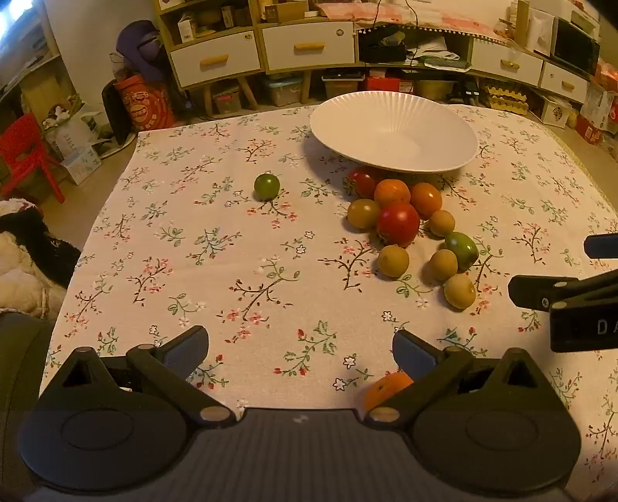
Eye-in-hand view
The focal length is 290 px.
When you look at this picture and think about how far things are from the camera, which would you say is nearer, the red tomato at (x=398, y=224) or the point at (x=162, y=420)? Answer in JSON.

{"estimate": "point at (x=162, y=420)"}

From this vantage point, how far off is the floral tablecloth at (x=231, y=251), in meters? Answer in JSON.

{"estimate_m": 0.267}

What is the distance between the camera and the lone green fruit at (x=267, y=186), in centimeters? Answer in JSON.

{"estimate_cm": 29.3}

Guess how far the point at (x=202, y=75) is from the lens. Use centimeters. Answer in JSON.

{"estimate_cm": 96.8}

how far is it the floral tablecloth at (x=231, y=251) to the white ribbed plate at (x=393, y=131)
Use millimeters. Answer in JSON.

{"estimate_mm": 271}

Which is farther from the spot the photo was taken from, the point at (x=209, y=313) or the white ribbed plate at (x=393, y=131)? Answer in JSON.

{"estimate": "white ribbed plate at (x=393, y=131)"}

